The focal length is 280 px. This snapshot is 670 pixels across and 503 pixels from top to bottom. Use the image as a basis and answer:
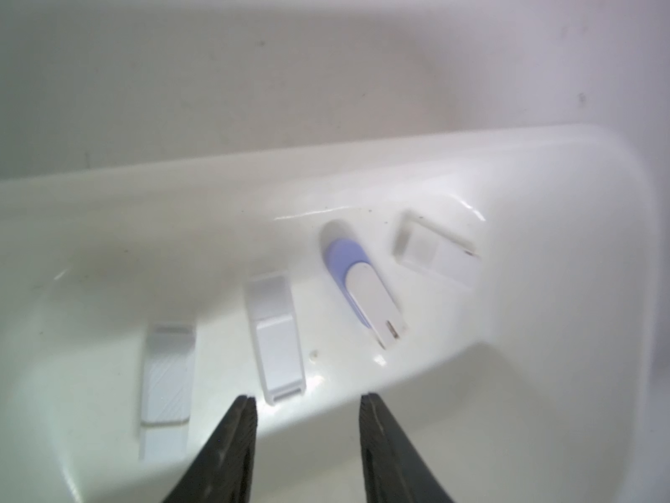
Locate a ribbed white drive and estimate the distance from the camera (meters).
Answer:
[170,374], 0.112 meters

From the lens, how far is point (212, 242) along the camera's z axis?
0.363 ft

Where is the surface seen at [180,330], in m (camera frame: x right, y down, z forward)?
(-0.064, 0.030, 0.111)

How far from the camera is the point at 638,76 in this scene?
0.191 metres

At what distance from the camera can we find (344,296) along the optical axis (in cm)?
13.5

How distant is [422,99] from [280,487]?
0.629 ft

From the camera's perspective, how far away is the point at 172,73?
0.099 m

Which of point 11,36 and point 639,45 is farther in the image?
point 639,45

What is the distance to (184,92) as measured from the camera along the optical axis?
3.99 inches

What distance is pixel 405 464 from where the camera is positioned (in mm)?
66

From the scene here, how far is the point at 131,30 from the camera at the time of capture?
0.093 m

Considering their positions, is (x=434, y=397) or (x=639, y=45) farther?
(x=639, y=45)

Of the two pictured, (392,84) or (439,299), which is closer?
(392,84)

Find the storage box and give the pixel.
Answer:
[304, 160]

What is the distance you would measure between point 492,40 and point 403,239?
0.105m

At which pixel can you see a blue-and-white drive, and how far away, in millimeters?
(362, 288), 136 millimeters

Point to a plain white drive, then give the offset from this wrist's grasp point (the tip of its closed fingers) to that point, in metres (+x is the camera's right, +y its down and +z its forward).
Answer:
(278, 335), offset (-0.018, -0.014, 0.031)

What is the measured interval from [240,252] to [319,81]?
0.250 feet

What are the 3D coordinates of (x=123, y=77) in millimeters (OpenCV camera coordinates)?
(-76, -58, 94)

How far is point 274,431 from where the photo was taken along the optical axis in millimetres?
134

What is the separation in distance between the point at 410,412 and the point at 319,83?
0.166 meters
